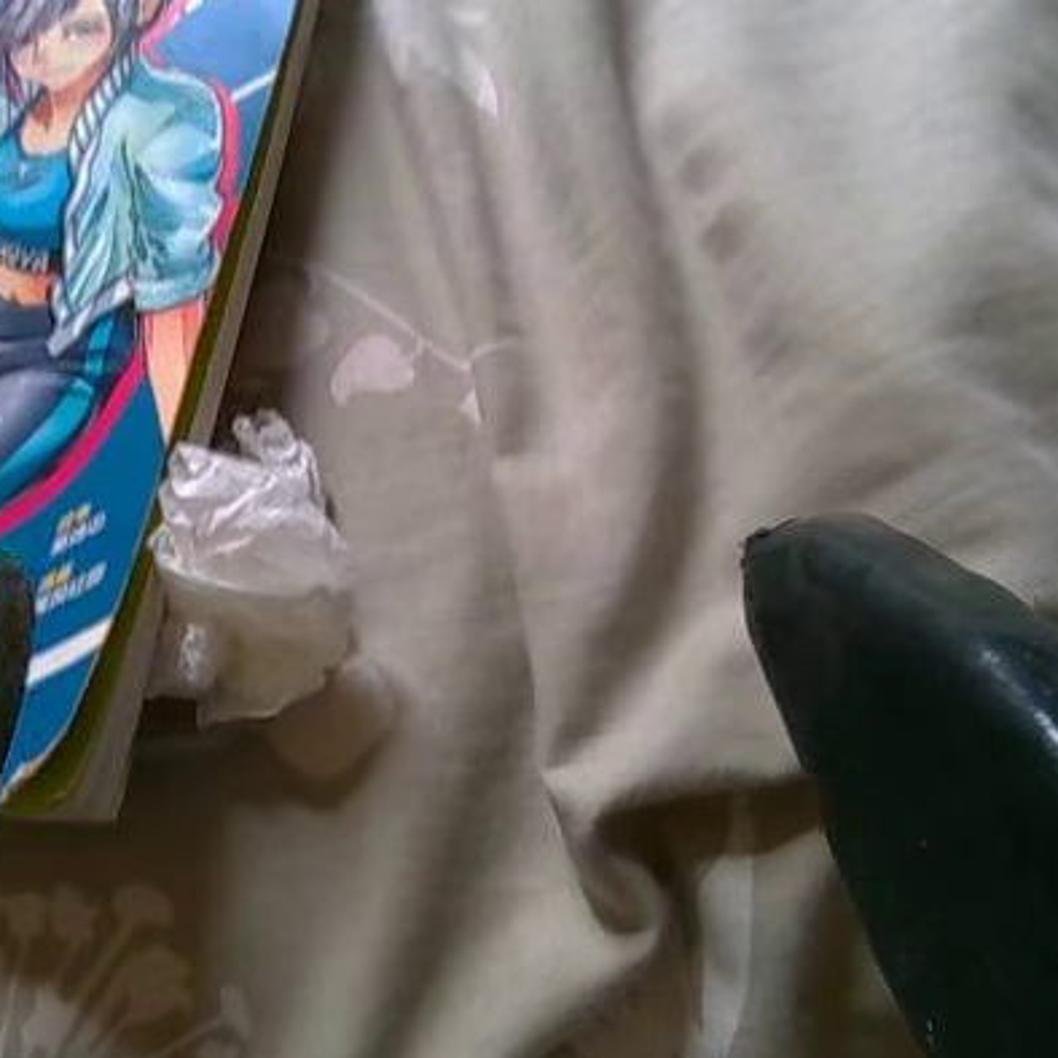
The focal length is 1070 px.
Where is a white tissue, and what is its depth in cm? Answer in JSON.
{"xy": [248, 549], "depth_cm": 17.3}
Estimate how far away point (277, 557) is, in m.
0.173
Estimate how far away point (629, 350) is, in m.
0.175
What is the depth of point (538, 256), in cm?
18.8
